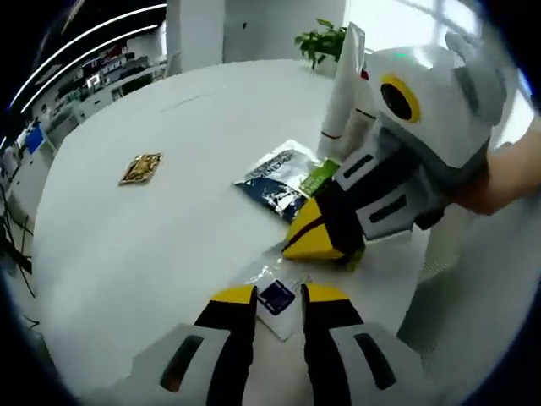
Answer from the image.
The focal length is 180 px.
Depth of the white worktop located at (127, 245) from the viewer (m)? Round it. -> 0.14 m.
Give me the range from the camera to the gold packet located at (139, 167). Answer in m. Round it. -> 0.21 m.
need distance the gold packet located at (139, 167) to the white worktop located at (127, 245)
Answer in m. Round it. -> 0.13 m.
